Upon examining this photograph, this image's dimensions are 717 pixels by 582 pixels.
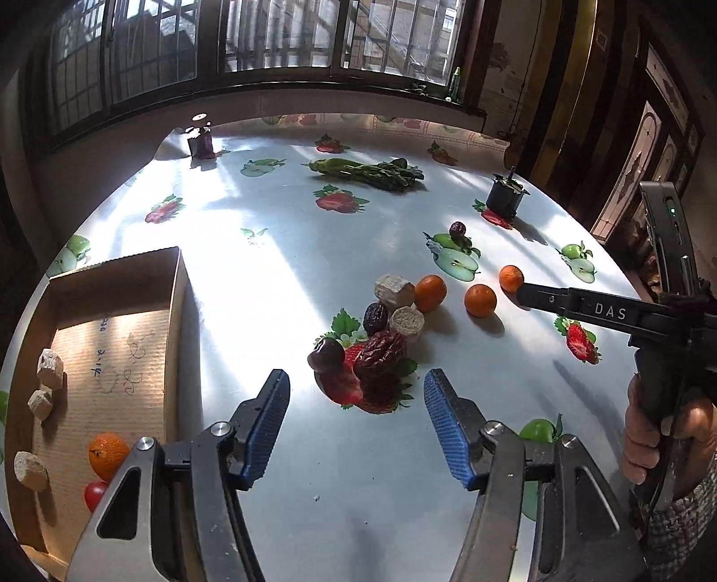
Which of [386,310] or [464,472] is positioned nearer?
[464,472]

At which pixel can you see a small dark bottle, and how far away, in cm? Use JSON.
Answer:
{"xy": [204, 141], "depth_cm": 45.6}

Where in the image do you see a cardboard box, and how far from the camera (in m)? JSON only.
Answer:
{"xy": [177, 323], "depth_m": 0.190}

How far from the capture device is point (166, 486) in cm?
5.5

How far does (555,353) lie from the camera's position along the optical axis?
0.763 ft

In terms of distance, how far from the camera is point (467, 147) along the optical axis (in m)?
0.584

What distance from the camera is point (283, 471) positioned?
0.479 ft

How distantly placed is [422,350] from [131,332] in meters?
0.260

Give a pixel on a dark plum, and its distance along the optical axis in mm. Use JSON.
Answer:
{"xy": [326, 355], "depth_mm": 187}

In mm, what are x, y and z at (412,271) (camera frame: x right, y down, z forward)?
(58, -32, 285)

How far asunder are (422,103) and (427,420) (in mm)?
1342

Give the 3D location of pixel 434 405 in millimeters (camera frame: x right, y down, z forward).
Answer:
(32, 43, 105)

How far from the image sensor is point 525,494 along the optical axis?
140mm

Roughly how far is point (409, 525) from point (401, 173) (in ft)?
1.529

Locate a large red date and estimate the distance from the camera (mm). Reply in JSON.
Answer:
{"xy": [380, 356], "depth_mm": 187}

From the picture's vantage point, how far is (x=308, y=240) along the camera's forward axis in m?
0.299

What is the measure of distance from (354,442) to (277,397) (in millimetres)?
91

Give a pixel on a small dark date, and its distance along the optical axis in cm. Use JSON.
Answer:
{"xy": [375, 317], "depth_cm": 21.8}

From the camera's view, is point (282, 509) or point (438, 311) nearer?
point (282, 509)

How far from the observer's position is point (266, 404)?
0.091 meters

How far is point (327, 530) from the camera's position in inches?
4.84

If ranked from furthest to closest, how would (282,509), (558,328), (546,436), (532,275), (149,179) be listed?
(149,179) > (532,275) > (558,328) > (546,436) > (282,509)
